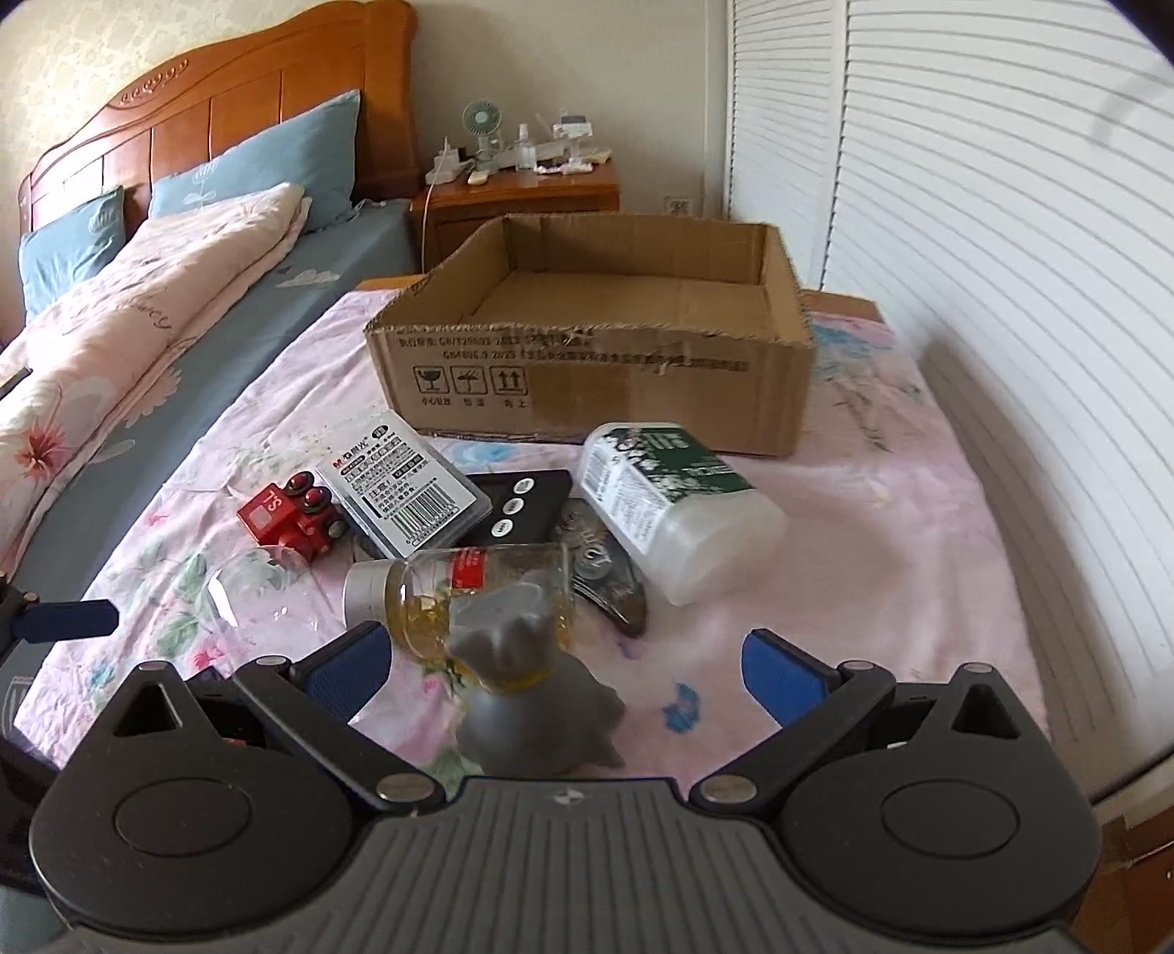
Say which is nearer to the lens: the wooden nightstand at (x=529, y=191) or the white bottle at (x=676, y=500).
The white bottle.
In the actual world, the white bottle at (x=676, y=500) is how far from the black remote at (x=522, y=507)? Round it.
8 cm.
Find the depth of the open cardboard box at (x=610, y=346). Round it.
27 cm.
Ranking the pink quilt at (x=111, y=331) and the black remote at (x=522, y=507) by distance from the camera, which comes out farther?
The pink quilt.
